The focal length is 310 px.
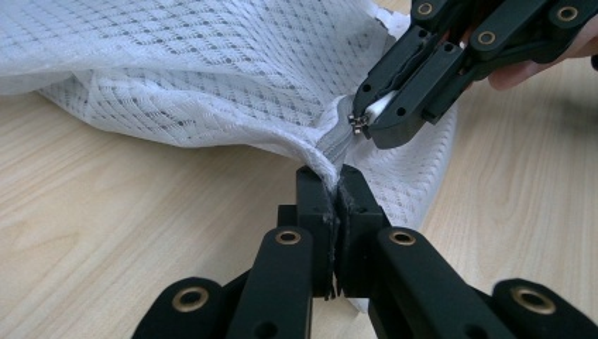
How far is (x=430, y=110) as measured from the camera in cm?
10.8

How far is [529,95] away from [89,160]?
0.322 metres

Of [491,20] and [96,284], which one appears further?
[96,284]

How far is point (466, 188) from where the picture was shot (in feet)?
0.603

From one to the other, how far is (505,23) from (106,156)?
18.2cm

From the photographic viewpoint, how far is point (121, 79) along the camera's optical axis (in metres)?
0.146

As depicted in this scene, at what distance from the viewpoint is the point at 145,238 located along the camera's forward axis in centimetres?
13.7

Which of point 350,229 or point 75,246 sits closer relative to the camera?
point 350,229

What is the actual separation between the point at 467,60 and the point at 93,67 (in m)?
0.162

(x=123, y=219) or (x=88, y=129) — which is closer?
(x=123, y=219)

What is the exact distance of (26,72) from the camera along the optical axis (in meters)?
0.145

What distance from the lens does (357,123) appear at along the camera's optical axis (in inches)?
3.74

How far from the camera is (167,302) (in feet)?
0.182

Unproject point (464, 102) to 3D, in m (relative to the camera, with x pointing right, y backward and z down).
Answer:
(0.127, -0.234, -0.052)

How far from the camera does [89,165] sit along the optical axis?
0.154 m

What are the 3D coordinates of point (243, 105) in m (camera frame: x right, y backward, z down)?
(-0.027, -0.148, -0.031)

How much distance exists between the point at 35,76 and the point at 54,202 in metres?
0.064

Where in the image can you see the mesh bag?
(212, 69)
